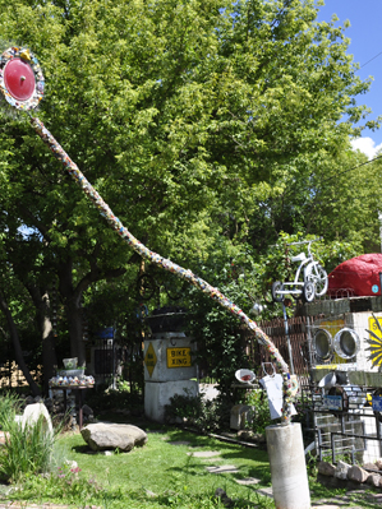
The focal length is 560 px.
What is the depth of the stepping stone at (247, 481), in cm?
806.2
